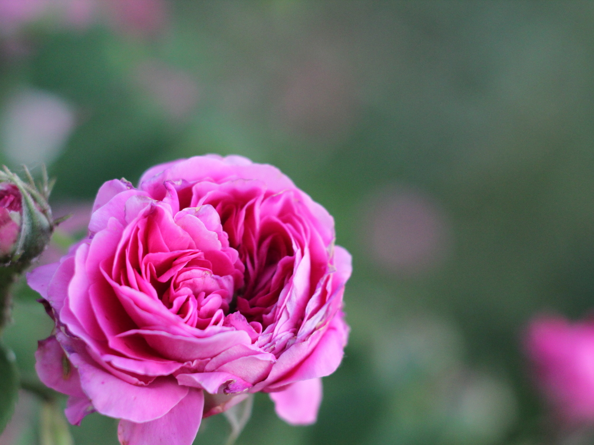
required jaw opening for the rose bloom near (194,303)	7cm
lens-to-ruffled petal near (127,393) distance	17cm
